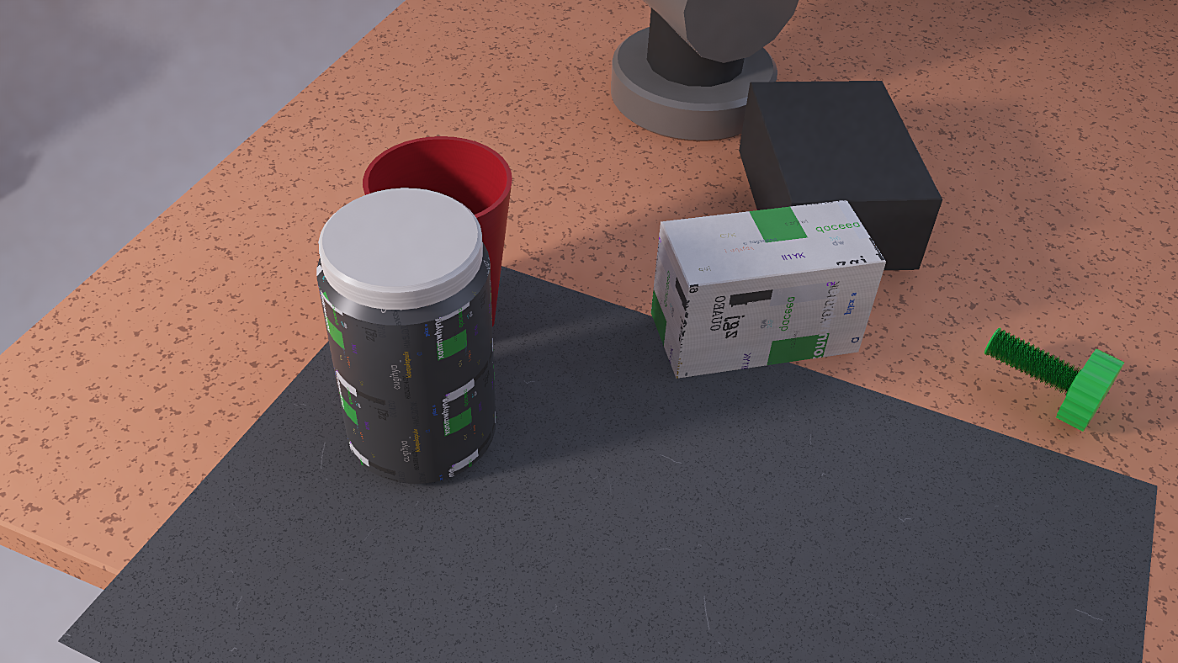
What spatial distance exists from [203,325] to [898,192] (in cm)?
46.4

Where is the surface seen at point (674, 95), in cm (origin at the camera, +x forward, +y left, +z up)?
(83.8, -6.7, 18.5)

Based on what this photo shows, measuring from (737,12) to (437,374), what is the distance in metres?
0.40

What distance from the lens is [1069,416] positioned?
2.090ft

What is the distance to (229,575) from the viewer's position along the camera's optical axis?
55.9cm

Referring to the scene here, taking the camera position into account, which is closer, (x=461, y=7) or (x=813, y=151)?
(x=813, y=151)

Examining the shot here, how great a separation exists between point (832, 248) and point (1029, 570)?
21.2cm

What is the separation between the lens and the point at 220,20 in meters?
2.39

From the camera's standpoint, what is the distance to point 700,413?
650 millimetres

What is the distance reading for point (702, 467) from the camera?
2.037 ft

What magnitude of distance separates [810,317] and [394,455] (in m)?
0.27

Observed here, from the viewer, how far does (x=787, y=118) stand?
0.77 metres

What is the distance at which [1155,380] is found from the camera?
685 mm

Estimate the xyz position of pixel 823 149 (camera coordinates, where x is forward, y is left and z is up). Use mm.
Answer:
(744, -163, 127)

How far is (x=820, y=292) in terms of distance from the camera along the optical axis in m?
0.64

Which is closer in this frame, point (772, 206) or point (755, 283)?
point (755, 283)

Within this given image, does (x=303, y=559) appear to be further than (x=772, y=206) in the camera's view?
No
